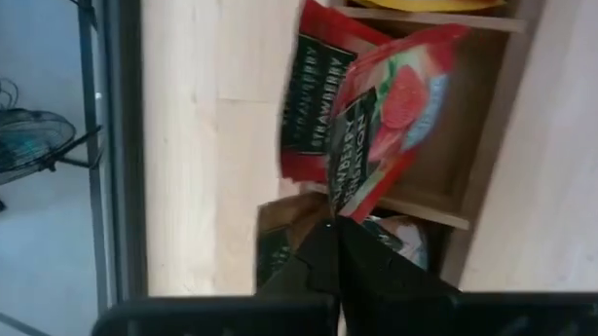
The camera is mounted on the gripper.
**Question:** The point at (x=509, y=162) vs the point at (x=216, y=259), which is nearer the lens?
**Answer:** The point at (x=509, y=162).

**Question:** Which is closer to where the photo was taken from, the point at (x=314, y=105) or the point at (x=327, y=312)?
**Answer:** The point at (x=327, y=312).

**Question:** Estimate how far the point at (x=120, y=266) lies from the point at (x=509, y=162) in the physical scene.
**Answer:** Roughly 27.1 centimeters.

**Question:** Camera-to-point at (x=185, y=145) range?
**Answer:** Roughly 22.5 centimeters.

